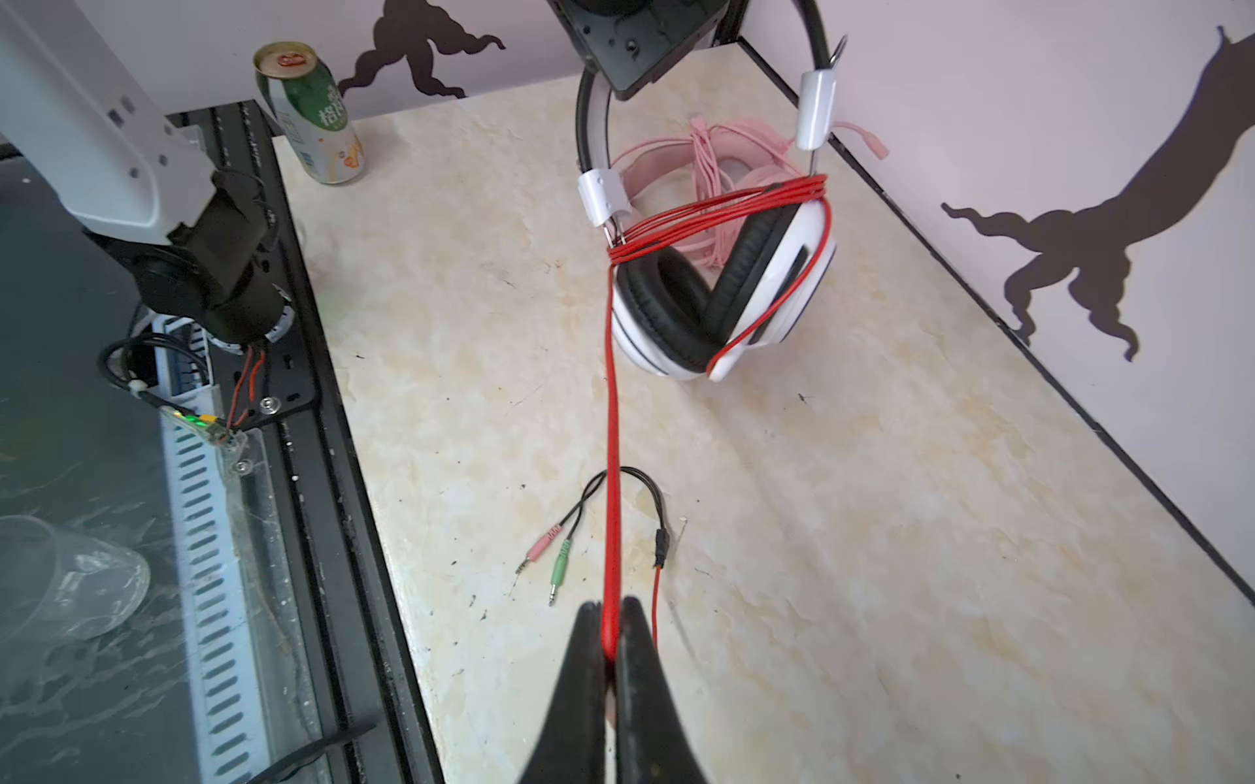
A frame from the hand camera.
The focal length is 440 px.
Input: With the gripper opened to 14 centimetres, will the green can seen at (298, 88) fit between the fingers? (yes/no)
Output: Yes
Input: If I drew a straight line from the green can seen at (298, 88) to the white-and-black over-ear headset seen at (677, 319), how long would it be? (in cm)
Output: roughly 42.0 centimetres
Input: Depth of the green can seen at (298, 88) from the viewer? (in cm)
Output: About 41.4 centimetres.
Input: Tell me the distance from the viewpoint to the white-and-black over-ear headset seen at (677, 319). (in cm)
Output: The camera is 28.9 centimetres from the white-and-black over-ear headset seen at (677, 319).
